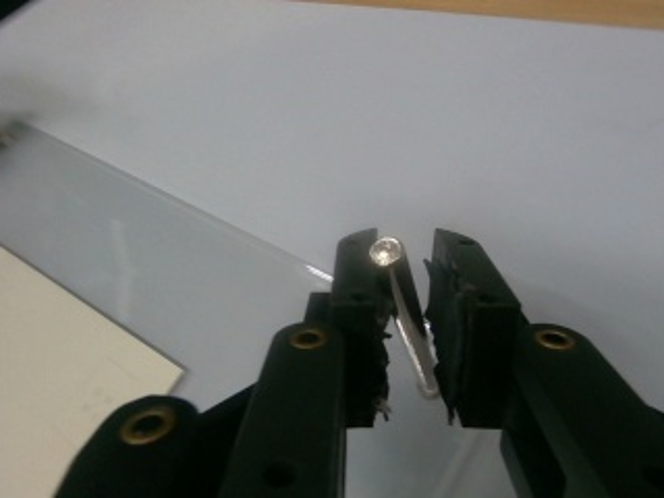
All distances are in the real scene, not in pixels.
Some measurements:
The Euclidean distance from the spot at pixel x=528, y=96 to the spot at pixel x=598, y=401 measures 15.7 centimetres.
A straight line from the spot at pixel x=648, y=131 to the spot at pixel x=19, y=200 would be 30.5 centimetres long.
Along the camera's viewing axis, the spot at pixel x=393, y=231 is 16.4 centimetres out.
The scene depth at the spot at pixel x=528, y=96 is 18.2 centimetres.
The distance from the camera to the spot at pixel x=536, y=279 is 13.6 centimetres.
The spot at pixel x=393, y=231 and the spot at pixel x=536, y=279 are 5.2 centimetres apart.
The scene depth at the spot at pixel x=19, y=200 is 25.9 centimetres.
The distance from the camera to the spot at pixel x=598, y=401 is 5.7 centimetres.
